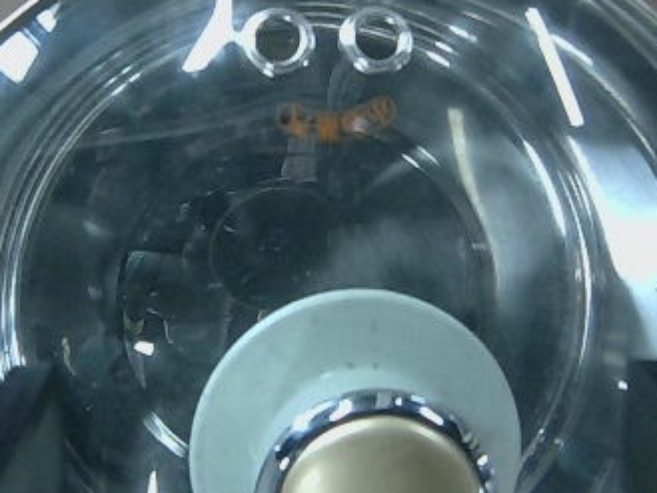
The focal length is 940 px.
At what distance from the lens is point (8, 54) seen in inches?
7.88

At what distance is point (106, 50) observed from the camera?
0.681 ft

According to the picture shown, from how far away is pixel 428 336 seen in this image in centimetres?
18.9

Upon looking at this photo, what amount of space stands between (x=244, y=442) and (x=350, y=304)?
0.111 ft

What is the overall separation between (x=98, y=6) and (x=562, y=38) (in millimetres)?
105

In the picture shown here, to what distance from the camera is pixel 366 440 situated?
169 mm

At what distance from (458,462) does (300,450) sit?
2.8 cm

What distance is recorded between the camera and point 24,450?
0.410 feet

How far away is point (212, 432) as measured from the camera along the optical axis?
192mm

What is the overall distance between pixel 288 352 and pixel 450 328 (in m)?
0.033

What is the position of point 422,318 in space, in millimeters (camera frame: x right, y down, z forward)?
(19, 14, 191)

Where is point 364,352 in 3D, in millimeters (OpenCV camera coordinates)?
(7, 20, 182)

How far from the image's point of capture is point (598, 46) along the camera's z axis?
21.3cm

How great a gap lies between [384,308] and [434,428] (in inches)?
1.12

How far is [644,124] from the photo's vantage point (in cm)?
22.2

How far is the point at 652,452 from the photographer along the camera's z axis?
0.138 metres

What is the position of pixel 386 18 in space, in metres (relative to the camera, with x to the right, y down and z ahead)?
(0.014, -0.053, 0.215)
